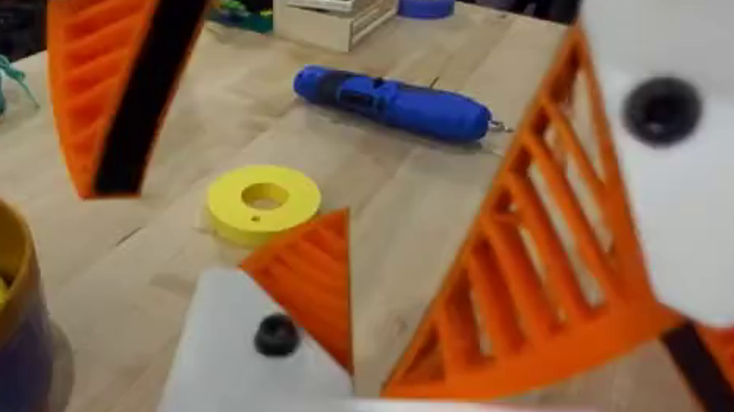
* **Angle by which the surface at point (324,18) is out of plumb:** 4 deg
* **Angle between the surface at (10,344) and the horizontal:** 86 deg
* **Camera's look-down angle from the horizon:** 37 deg
